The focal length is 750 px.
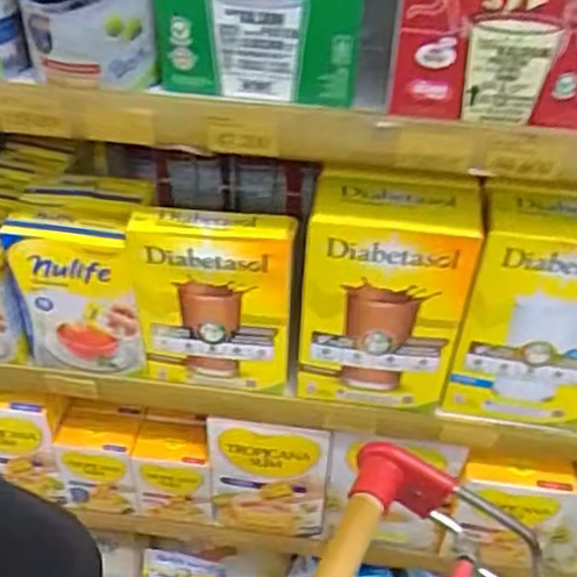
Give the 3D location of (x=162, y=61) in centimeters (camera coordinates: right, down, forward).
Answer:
(-9.2, -16.2, 56.8)

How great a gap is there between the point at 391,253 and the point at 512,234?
0.096m

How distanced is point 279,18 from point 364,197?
0.158m

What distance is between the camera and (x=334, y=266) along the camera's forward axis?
631 mm

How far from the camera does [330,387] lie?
719 mm

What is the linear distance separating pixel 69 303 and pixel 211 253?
0.152 metres

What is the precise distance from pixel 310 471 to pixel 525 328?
0.283 metres

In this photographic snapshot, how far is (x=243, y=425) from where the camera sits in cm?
76.1

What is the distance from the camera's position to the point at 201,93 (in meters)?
0.573

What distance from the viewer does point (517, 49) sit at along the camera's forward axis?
508 millimetres

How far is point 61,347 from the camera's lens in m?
0.727

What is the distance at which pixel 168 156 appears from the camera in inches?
39.37

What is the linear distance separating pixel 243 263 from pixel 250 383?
14.3cm

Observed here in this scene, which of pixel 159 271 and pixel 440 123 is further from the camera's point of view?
pixel 159 271

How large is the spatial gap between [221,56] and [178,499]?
515 mm

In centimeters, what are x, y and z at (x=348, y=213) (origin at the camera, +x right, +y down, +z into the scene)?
(4.8, -5.8, 61.6)

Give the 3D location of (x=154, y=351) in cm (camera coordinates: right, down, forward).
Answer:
(-13.0, 6.3, 71.9)

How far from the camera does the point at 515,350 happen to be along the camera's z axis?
67.1cm

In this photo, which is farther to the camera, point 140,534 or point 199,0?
point 140,534

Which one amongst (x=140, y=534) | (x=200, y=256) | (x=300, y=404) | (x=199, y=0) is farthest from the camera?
(x=140, y=534)

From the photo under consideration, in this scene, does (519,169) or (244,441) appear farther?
(244,441)

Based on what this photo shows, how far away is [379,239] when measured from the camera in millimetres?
613

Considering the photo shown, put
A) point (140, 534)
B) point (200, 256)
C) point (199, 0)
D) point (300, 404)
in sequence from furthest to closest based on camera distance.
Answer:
point (140, 534), point (300, 404), point (200, 256), point (199, 0)
